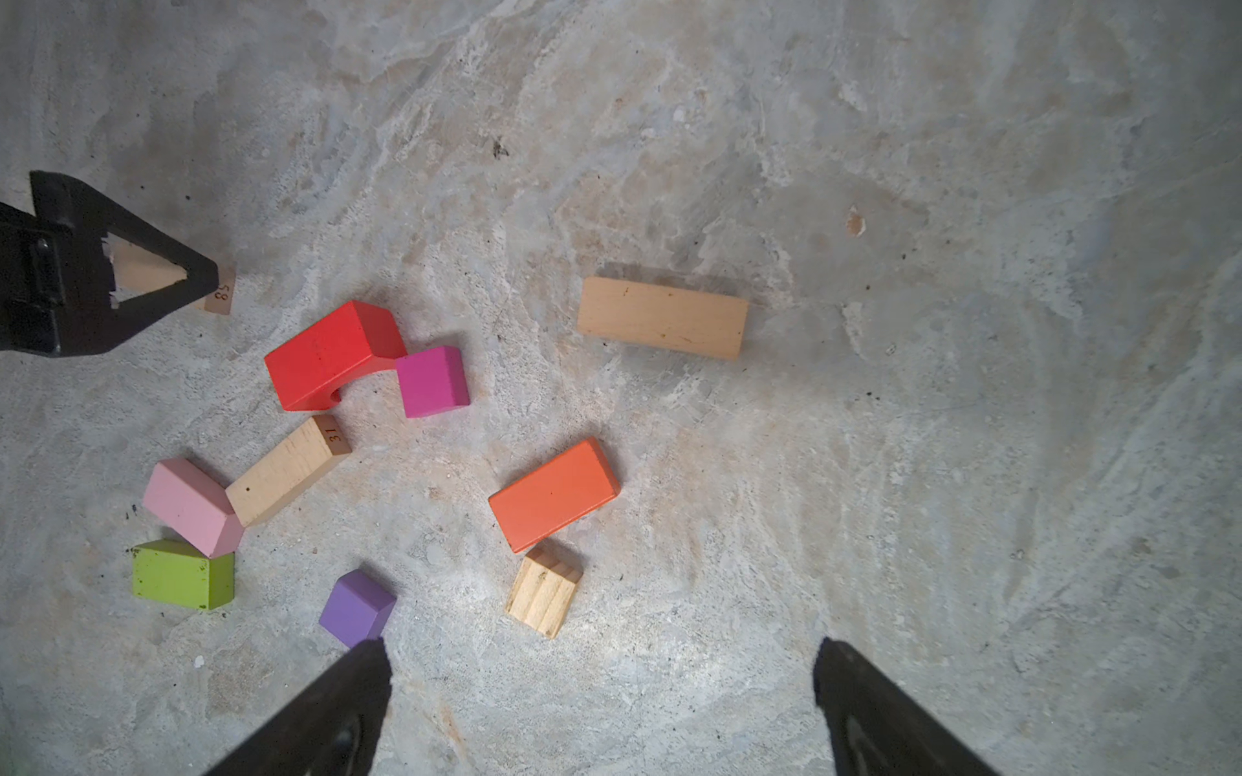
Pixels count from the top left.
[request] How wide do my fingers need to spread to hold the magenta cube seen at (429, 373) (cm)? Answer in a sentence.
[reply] To grasp the magenta cube seen at (429, 373), the gripper must open about 3.3cm.
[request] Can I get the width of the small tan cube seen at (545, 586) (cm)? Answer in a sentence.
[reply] A gripper closing on the small tan cube seen at (545, 586) needs an opening of about 2.9cm.
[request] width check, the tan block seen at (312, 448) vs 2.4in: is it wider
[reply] No.
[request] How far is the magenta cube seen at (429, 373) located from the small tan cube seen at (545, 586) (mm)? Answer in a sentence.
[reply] The segment joining the magenta cube seen at (429, 373) and the small tan cube seen at (545, 586) has a length of 116mm.
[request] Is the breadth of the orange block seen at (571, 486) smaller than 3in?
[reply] Yes.
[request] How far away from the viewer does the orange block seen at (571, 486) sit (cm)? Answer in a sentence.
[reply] The orange block seen at (571, 486) sits 20.9cm from the camera.
